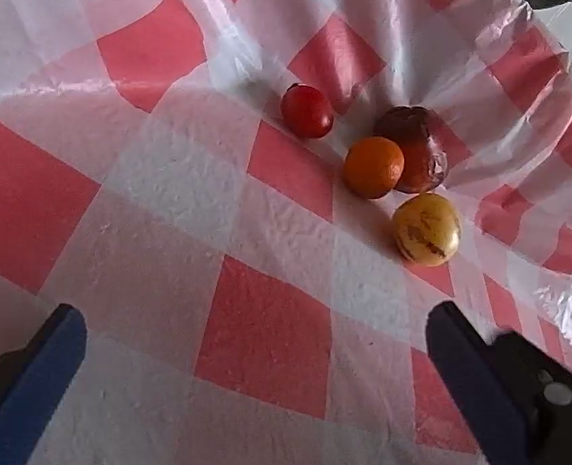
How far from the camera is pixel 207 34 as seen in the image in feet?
0.662

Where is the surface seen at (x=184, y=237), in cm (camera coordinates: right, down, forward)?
(-4.0, 0.2, 15.9)

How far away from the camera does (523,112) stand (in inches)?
11.14

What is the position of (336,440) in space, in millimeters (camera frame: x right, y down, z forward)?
(21, 81, 146)

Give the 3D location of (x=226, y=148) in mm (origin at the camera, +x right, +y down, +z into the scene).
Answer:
(-30, -43, 207)

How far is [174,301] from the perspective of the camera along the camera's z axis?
140 millimetres

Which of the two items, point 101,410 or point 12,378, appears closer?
point 12,378

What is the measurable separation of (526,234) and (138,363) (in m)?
0.385

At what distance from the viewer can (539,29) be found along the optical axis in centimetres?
23.8

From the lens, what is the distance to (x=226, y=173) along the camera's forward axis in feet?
0.642

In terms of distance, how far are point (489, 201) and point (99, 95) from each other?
1.112 feet

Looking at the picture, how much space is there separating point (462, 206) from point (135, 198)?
30.0 cm

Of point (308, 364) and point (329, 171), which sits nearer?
point (308, 364)

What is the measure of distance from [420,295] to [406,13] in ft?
0.618

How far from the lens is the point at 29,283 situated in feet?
0.359

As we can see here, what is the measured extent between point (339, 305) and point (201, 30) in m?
0.155

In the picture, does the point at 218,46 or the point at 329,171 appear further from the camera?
the point at 329,171

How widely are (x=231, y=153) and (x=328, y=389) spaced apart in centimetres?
12.4

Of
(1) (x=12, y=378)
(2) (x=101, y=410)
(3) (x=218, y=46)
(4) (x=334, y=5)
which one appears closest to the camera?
(1) (x=12, y=378)

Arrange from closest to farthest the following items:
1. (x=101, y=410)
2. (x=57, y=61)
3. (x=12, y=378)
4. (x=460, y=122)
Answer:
(x=12, y=378), (x=101, y=410), (x=57, y=61), (x=460, y=122)

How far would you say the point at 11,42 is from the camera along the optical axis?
0.371 ft

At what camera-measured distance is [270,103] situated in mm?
258

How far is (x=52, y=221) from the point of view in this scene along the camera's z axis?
0.126 meters
